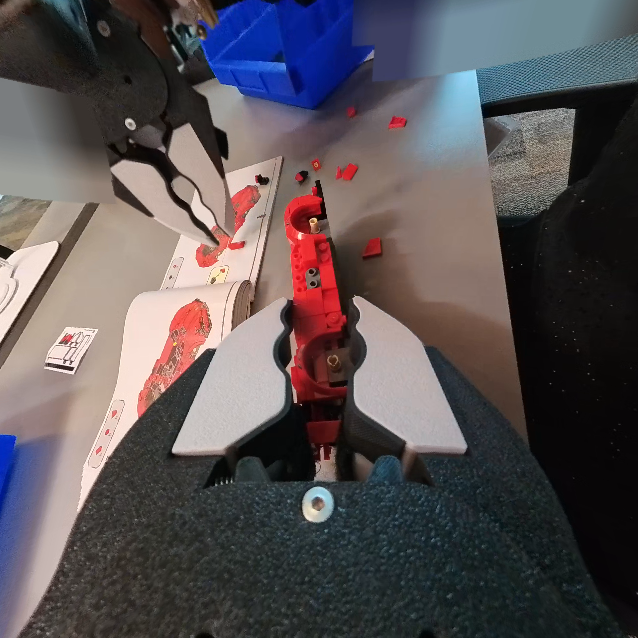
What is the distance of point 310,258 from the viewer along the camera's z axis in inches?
5.65

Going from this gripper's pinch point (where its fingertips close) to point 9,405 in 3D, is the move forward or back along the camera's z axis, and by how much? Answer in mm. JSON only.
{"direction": "forward", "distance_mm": 162}

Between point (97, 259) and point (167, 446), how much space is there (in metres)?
0.432

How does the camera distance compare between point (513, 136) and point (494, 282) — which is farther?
point (513, 136)

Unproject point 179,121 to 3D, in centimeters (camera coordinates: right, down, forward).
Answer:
(-9.6, -13.6, 18.4)

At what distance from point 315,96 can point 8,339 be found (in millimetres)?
523

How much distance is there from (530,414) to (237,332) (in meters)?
0.161

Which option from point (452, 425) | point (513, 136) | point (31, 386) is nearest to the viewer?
point (452, 425)

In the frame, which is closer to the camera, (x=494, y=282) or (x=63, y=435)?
(x=494, y=282)

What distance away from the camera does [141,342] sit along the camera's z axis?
0.808 ft

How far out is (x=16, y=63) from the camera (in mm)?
95

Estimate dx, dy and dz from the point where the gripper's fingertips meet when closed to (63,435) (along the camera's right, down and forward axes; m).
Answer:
(-0.244, 0.120, 0.111)

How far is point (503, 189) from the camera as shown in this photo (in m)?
0.988

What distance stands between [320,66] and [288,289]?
27.3 cm

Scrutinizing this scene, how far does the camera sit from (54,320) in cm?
34.9

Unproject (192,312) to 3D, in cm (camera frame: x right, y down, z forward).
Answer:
(-10.9, -0.5, 23.1)

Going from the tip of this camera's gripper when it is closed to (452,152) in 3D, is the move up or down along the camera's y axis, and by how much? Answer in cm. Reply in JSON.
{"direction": "up", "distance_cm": 13.4}

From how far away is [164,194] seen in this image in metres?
0.210

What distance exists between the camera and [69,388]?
0.281 meters

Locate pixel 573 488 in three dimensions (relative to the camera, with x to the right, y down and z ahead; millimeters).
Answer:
(125, 83, 131)

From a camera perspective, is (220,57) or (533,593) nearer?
(533,593)

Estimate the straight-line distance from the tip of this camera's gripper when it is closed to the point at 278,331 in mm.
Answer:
47

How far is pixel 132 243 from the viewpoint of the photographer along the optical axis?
1.180 feet

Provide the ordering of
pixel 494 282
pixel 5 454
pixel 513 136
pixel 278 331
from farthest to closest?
1. pixel 513 136
2. pixel 5 454
3. pixel 494 282
4. pixel 278 331

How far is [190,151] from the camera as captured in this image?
0.645ft

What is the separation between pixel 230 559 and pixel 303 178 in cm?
30.1

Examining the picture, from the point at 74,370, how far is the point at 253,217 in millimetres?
254
